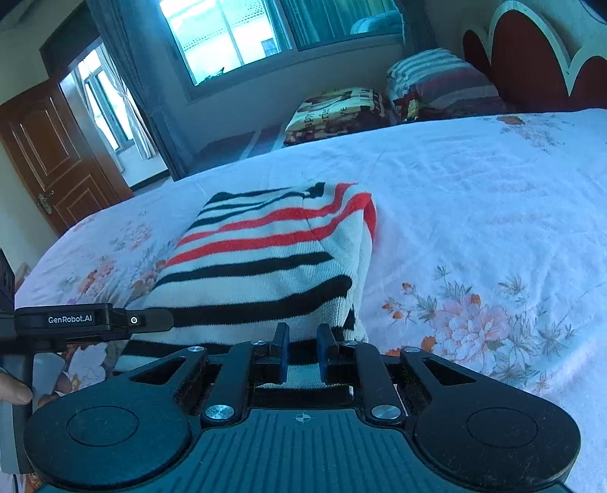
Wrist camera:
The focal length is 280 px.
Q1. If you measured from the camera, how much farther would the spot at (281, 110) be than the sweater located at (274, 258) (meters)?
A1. 1.5

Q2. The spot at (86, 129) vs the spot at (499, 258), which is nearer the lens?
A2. spot at (499, 258)

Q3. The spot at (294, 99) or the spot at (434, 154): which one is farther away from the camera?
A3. spot at (294, 99)

